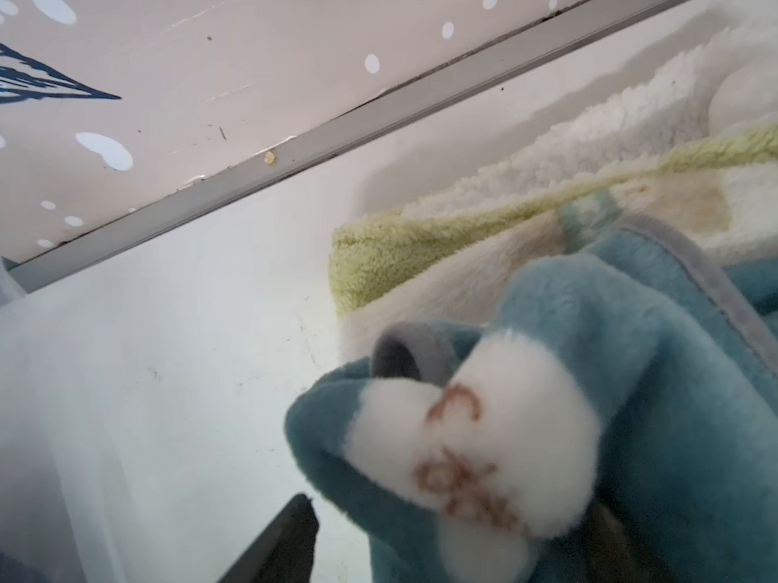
gripper-frame offset to the green-and-cream throw at [393, 255]:
Left by 0.9 in, up by 0.8 in and forward by 4.0 in.
